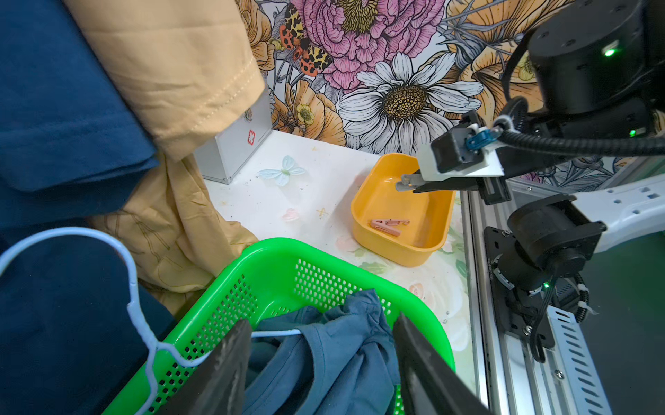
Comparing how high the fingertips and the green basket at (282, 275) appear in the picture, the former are lower.
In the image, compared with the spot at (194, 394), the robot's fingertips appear higher.
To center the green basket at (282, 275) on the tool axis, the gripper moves 2.4 inches left and 6.1 inches down.
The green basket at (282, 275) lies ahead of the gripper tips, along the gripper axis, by 7.6 inches.
